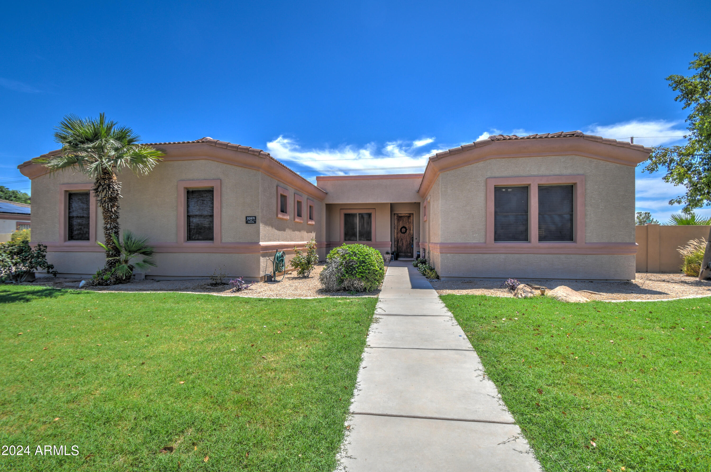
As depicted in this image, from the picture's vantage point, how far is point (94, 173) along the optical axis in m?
9.02

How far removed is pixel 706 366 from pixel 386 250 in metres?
13.4

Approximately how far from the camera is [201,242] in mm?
9672

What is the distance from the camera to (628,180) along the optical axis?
880 cm

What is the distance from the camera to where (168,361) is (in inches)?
140

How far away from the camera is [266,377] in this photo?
3.13 metres

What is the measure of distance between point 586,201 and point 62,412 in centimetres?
1126

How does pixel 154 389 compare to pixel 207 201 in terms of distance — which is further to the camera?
pixel 207 201

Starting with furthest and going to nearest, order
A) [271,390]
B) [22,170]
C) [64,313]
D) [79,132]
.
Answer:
[22,170], [79,132], [64,313], [271,390]

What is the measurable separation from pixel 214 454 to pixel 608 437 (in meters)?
2.72

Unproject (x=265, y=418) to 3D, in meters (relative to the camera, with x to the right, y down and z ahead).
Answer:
(-0.71, 1.43, 2.45)

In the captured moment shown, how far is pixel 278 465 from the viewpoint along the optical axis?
1.96 m

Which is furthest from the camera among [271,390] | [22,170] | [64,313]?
[22,170]

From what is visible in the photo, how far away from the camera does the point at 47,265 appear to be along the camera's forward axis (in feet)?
33.9

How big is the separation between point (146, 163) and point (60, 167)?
2.05m

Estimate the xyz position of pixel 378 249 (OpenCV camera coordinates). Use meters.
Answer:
(1.24, 0.72, 16.58)

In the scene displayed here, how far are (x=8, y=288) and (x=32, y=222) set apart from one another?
11.2 ft

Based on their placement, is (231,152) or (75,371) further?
(231,152)

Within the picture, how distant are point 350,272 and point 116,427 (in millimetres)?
5741

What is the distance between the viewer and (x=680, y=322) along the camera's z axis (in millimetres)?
5020

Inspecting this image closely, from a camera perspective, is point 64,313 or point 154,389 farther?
point 64,313

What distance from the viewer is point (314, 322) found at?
5.03 metres

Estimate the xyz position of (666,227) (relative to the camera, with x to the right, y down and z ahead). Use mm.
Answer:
(11284, -306, 11328)
